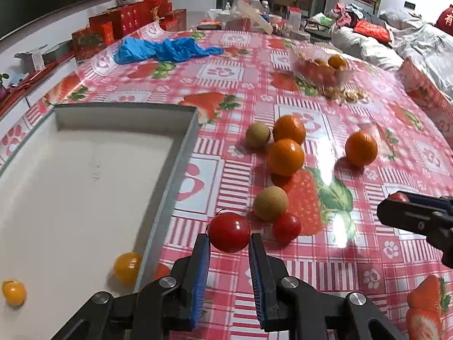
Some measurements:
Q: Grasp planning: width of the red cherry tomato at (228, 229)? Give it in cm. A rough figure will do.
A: 2 centimetres
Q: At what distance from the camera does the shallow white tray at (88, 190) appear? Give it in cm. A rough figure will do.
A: 18 centimetres
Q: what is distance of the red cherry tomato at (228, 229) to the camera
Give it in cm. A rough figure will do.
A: 11 centimetres
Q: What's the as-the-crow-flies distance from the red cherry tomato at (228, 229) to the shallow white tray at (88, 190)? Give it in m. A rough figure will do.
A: 0.15 metres
